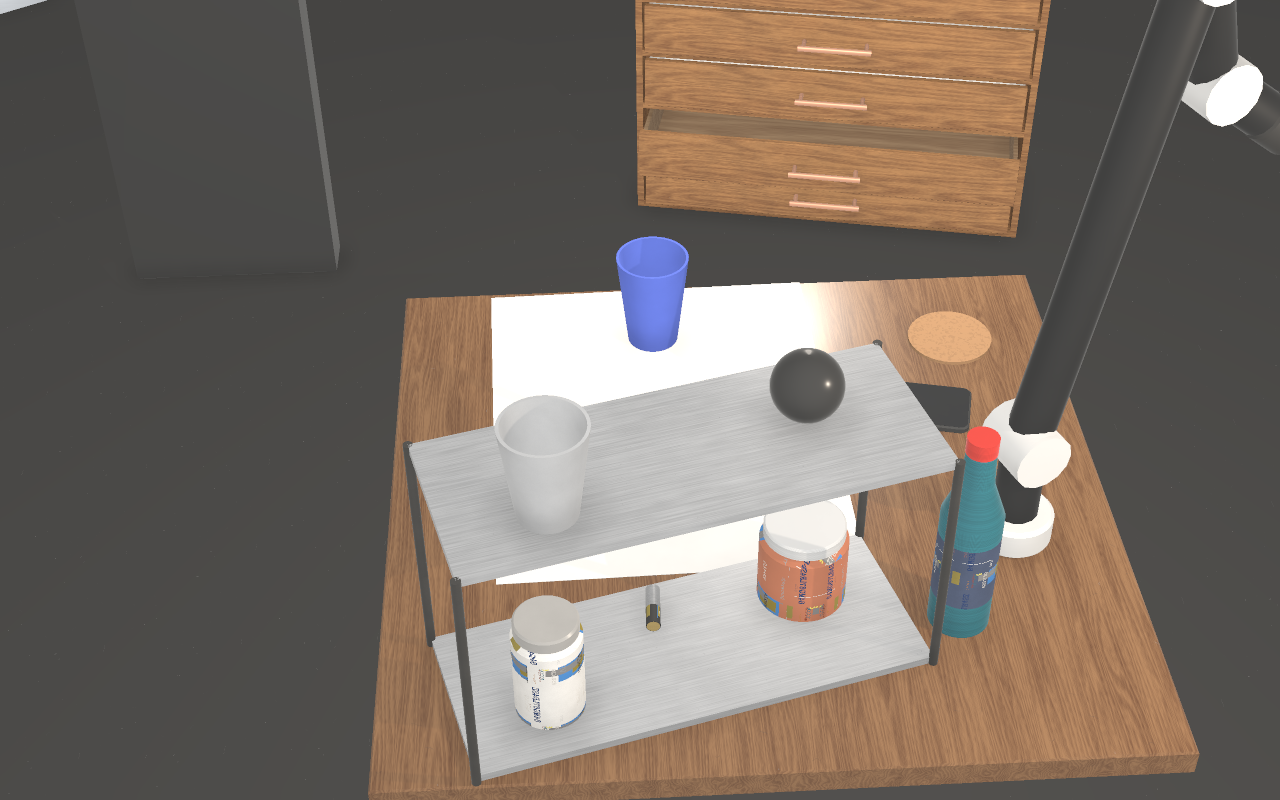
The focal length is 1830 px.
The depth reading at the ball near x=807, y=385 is 1.57 m.
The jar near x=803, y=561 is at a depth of 1.72 m.
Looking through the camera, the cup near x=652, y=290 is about 2.04 m away.
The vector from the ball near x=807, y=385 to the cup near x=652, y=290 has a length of 0.50 m.
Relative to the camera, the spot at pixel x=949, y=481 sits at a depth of 1.94 m.
